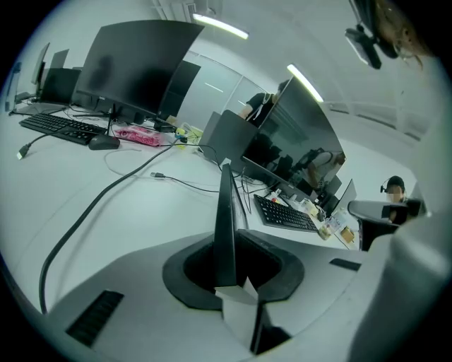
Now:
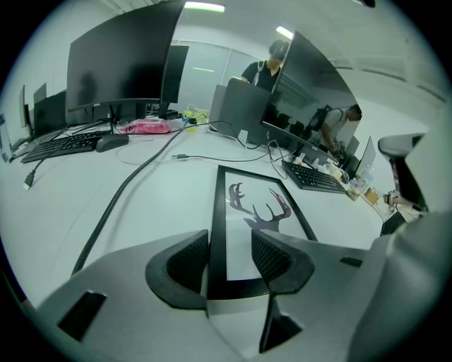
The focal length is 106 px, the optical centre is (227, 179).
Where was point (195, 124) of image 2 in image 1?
[185, 142]
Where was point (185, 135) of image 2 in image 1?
[172, 152]
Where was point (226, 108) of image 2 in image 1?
[215, 136]
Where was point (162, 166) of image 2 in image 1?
[139, 182]
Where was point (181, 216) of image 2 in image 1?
[142, 232]
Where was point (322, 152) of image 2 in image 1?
[298, 190]
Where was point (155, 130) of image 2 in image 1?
[146, 141]
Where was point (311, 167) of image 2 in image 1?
[286, 203]
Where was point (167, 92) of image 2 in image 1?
[167, 106]
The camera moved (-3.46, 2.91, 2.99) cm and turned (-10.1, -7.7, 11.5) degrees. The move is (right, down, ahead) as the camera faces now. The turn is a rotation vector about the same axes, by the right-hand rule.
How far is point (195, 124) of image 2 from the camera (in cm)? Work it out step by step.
In image 1: (185, 142)
Lens distortion: too large to triangulate
Depth by eye: about 43.3 cm
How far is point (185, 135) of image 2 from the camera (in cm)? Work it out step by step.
In image 1: (172, 152)
Lens distortion: too large to triangulate
Depth by eye: about 36.4 cm
